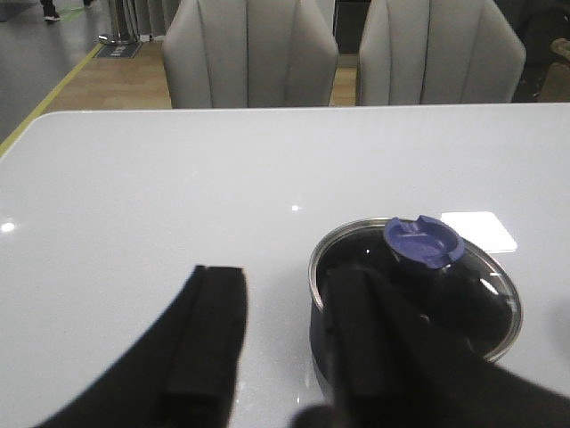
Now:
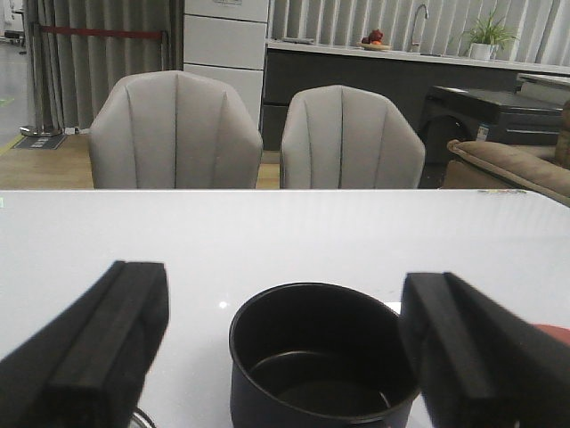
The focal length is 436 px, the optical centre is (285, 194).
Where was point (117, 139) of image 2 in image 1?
[189, 52]
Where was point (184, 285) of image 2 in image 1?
[261, 212]
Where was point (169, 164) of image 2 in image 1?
[242, 77]
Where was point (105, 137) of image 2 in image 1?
[178, 49]
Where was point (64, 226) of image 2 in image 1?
[146, 148]
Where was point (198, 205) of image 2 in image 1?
[272, 125]
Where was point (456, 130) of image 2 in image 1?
[563, 26]
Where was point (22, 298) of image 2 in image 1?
[115, 220]
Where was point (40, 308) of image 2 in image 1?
[131, 231]
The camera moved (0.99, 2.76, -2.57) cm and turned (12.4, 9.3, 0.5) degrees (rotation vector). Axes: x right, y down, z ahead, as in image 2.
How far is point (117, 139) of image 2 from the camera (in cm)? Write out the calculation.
Same point in image 1: (189, 52)
Lens distortion: small
Corrected for the turn = (189, 52) rotated by (-12.4, -9.3, -0.5) degrees = (117, 148)
Parallax in y = 148 − 139 = 9 px, too small to triangulate
Estimated depth ≈ 122.1 cm
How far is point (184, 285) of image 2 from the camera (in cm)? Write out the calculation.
Same point in image 1: (261, 212)
Lens distortion: small
Corrected for the turn = (261, 212) rotated by (-12.4, -9.3, -0.5) degrees = (187, 311)
Parallax in y = 311 − 285 = 26 px
Pixels from centre = 311 − 194 = 117 px
Depth = (focal length × move down − pixels from centre × move ahead) / parallax = (436 × 2.76 − 117 × (-2.57)) / 26 = (1203.36 − (-300.69)) / 26 = 1504.05 / 26 = 57.8 cm
